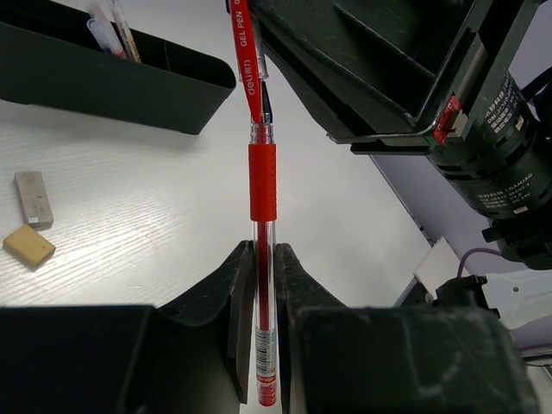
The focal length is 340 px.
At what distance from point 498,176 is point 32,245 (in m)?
0.350

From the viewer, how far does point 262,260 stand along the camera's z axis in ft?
0.430

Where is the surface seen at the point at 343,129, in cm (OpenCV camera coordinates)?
(3.0, -3.8, 15.5)

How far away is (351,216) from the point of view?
0.601 m

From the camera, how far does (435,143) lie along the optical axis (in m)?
0.135

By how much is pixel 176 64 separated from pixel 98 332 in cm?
42.5

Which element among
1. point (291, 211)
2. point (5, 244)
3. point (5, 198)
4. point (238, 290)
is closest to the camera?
point (238, 290)

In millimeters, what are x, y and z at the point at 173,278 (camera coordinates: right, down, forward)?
(-111, 70, 357)

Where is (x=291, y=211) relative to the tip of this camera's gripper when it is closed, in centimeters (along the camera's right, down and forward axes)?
(2.5, -1.6, 36.5)

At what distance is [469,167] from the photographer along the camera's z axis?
182mm

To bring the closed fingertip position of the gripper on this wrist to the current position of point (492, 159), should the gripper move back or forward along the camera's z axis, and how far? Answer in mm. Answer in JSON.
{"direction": "forward", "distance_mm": 26}

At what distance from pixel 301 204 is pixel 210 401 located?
478 millimetres

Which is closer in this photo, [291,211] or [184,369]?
[184,369]

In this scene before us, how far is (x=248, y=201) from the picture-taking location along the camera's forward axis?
47.3 centimetres

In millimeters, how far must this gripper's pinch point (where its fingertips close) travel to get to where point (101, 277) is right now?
237

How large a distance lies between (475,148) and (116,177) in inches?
13.59

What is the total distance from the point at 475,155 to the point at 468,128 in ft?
0.161

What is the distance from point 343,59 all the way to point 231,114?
435mm

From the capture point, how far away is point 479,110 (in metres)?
0.135

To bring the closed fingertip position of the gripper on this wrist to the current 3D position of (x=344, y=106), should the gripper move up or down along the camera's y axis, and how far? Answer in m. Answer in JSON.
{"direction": "up", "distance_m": 0.061}

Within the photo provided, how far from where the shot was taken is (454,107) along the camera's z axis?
0.132 m

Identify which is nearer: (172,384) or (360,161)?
(172,384)

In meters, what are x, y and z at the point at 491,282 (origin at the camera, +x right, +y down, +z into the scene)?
(0.276, 0.092, 0.434)

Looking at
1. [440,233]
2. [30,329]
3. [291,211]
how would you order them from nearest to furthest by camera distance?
[30,329] < [291,211] < [440,233]

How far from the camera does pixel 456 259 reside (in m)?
0.750

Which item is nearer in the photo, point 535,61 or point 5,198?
point 5,198

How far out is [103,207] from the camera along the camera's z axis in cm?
34.8
